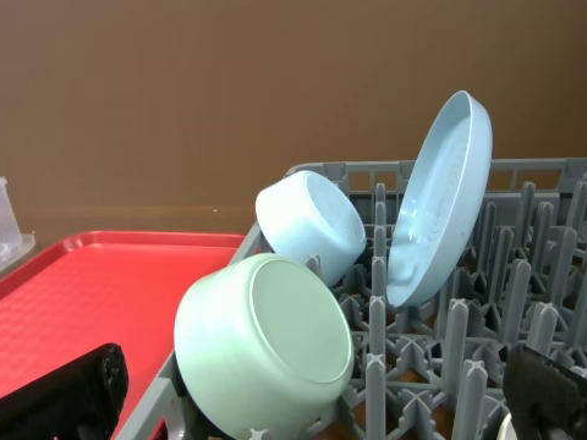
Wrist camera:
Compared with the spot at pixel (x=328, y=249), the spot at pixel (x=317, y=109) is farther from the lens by 235 mm.
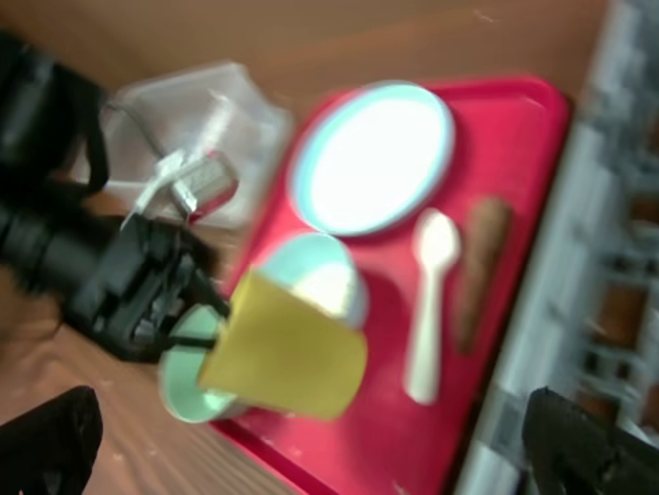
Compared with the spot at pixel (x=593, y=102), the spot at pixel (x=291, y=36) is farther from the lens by 402 mm.
